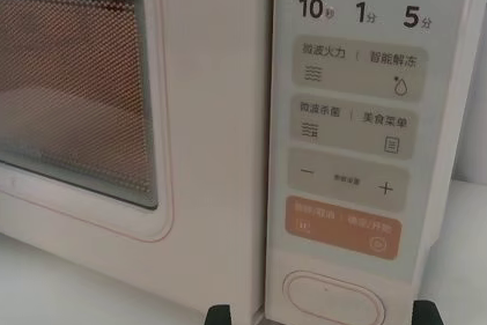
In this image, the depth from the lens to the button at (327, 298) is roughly 24.6 cm.
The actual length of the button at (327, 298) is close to 5.7 cm.
